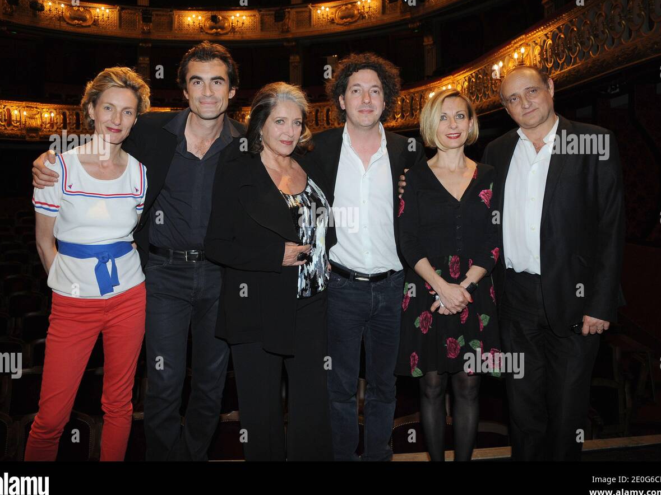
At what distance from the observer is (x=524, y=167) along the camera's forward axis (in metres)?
2.43

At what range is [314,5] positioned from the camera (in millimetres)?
15743

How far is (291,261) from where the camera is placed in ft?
7.02

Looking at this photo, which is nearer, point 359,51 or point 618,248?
point 618,248

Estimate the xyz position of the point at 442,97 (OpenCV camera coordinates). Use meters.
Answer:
(0.52, -0.70, 2.39)

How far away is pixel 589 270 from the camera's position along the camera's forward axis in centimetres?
235

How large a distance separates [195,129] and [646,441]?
2.92 meters

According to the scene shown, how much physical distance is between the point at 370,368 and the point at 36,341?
9.57 ft

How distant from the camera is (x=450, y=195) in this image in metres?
2.37

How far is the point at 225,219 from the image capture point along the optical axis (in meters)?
2.17

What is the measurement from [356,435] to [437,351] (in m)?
0.59

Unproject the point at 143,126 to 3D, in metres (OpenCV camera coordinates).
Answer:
(-0.90, -0.58, 2.48)

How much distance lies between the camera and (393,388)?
97.6 inches

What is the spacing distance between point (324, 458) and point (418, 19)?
14197mm

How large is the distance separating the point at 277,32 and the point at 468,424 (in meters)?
16.0

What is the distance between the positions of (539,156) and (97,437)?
8.61ft

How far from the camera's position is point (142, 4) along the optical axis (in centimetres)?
1645

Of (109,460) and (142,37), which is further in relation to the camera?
(142,37)

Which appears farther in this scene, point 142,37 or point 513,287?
point 142,37

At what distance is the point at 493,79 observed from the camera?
9.75 m

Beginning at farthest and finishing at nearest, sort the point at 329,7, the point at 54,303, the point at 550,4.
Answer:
the point at 329,7 → the point at 550,4 → the point at 54,303

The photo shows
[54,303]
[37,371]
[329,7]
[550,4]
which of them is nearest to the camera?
[54,303]

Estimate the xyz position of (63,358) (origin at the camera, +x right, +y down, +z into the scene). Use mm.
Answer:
(-1112, 462, 2147)
